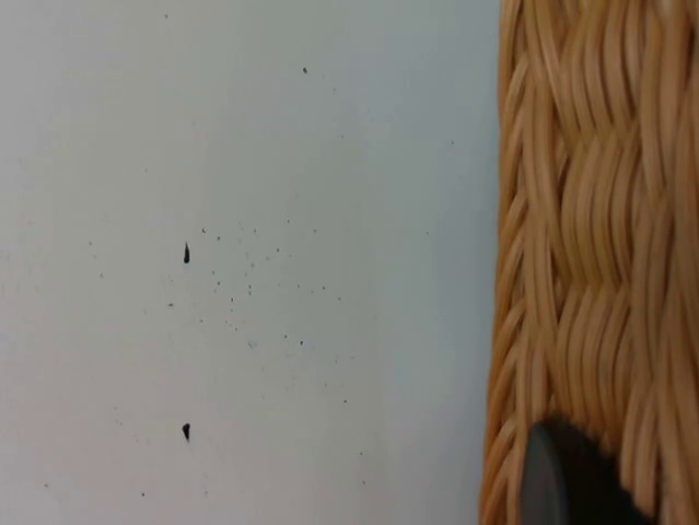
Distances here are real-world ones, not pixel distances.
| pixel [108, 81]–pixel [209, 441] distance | 4.6 in |
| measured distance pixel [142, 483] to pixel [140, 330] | 1.9 in |
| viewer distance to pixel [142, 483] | 8.3 in |
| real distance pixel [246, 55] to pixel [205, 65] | 0.6 in |
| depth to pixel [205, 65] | 8.6 in |
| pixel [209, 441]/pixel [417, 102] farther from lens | Pixel [417, 102] |
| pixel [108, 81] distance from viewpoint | 8.1 in |
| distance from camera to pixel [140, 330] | 8.3 in |
